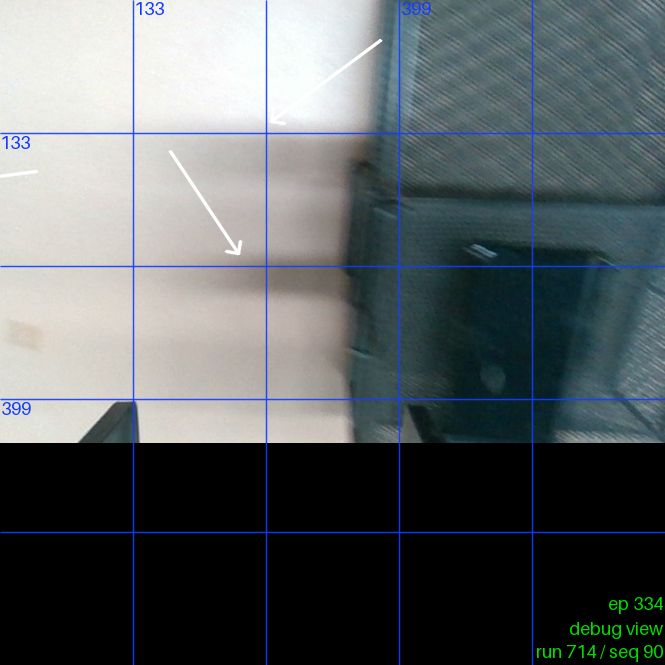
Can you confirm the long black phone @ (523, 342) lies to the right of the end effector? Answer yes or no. Yes.
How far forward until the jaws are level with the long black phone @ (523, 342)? 8.0 cm.
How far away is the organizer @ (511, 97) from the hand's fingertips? 29.0 cm.
